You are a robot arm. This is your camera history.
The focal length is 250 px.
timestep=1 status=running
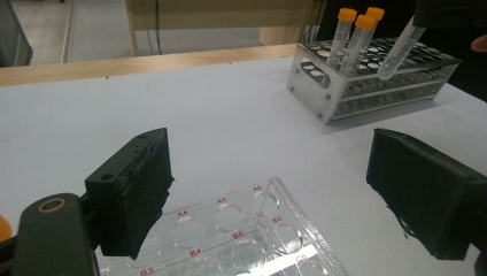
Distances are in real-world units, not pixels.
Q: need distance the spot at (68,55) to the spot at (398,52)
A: 217.6 cm
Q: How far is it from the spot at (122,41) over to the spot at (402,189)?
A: 241.8 cm
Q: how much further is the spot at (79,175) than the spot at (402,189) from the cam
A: 15.1 cm
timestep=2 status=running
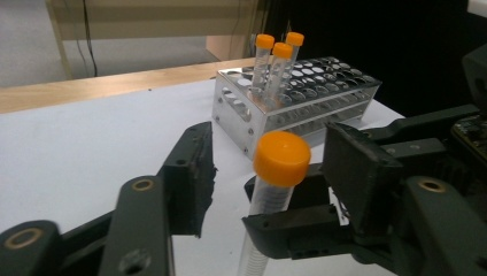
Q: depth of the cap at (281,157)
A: 9.0 cm
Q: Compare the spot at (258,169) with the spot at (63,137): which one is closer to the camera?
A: the spot at (258,169)
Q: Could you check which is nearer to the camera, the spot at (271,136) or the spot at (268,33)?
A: the spot at (271,136)
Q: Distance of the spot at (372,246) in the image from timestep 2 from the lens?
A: 9.4 cm
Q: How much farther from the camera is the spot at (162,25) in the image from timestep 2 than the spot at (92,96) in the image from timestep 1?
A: 111.5 cm
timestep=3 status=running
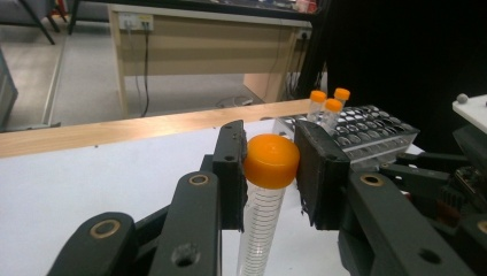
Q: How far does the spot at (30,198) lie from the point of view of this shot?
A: 29.0 cm
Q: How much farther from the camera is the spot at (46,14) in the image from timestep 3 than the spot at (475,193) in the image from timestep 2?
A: 279.8 cm
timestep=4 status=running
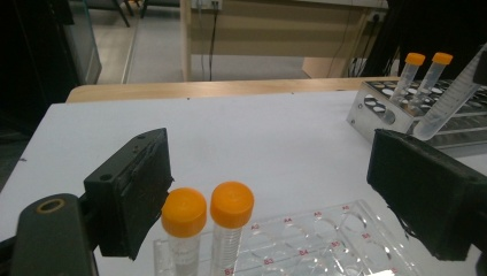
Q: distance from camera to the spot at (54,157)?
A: 28.6 cm
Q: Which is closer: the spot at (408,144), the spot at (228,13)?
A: the spot at (408,144)
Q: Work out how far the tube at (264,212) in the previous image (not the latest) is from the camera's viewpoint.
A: 10.0 cm
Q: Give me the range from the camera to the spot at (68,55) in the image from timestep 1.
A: 180.5 cm
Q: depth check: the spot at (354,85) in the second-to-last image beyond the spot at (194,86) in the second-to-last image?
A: no
